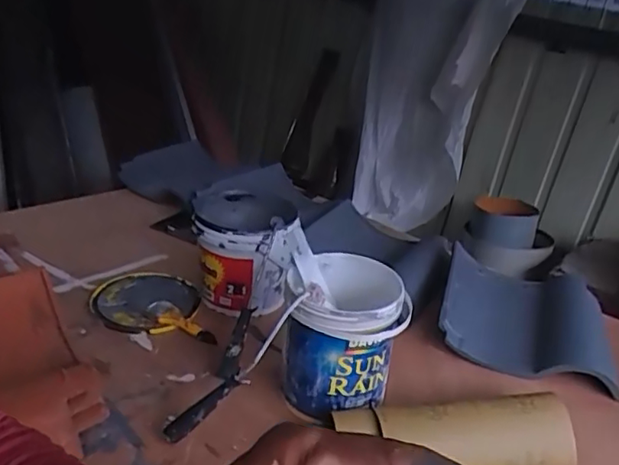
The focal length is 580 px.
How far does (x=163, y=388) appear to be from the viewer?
2.899 feet

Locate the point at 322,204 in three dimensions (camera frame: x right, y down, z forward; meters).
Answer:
(0.031, -0.068, 1.415)

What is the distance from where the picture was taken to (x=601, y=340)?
3.407 ft

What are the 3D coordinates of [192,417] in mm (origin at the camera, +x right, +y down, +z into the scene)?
(-155, 245, 766)

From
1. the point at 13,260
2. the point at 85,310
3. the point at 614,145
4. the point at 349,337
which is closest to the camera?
the point at 349,337

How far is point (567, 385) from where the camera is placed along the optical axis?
37.30 inches

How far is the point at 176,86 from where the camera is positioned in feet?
7.984

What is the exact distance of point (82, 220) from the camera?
1449 millimetres

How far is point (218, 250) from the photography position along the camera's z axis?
1.003 m

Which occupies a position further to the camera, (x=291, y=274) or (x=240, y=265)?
(x=240, y=265)

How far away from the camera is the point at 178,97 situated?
2398mm

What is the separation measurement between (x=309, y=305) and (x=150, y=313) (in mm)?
375

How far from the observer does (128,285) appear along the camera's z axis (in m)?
1.103

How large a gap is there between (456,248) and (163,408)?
619 millimetres

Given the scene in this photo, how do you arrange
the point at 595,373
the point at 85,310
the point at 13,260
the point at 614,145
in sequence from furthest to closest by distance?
the point at 614,145 > the point at 13,260 > the point at 85,310 > the point at 595,373

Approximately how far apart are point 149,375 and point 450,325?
51.5 centimetres

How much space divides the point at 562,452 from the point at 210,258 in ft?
2.054

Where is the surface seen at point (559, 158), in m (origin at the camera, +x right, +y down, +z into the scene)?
(0.863, -0.255, 2.007)

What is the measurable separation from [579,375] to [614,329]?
0.211 m

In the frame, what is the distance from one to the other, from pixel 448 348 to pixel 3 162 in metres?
1.918

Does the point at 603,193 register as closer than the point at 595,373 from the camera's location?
No

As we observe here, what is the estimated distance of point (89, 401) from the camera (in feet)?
2.397

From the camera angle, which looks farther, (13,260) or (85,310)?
(13,260)
